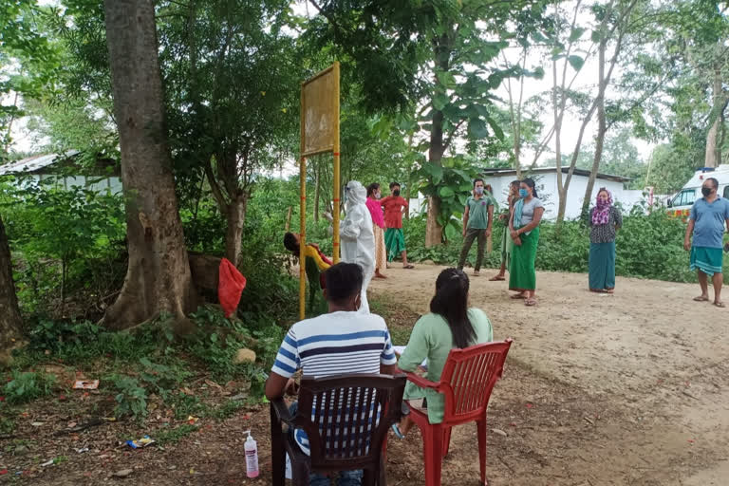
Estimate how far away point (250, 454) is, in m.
2.98
